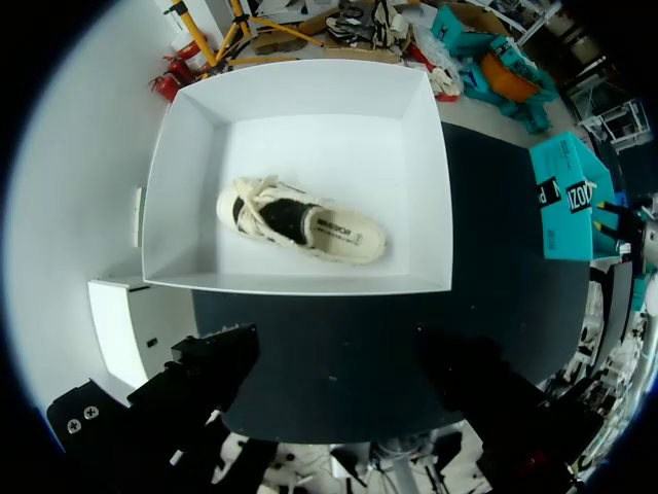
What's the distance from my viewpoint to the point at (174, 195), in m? 0.263 metres
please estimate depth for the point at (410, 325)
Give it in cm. 34.7 centimetres
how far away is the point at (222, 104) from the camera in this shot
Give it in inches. 10.9 inches
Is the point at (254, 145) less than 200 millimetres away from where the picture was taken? no
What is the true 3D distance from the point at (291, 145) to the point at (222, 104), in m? 0.155 metres
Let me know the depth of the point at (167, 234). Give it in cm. 25.4 centimetres
